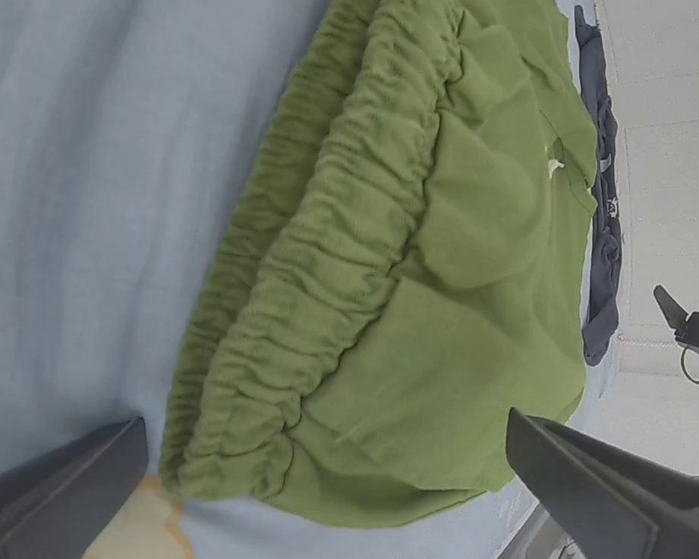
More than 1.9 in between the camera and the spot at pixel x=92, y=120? yes
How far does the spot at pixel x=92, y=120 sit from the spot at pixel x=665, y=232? roughly 43.3 in
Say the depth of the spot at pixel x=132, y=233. roughly 3.0 in
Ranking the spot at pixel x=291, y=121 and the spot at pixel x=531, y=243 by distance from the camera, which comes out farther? the spot at pixel x=531, y=243
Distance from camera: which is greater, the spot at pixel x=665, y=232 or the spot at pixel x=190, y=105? the spot at pixel x=665, y=232
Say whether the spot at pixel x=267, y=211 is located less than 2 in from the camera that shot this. no
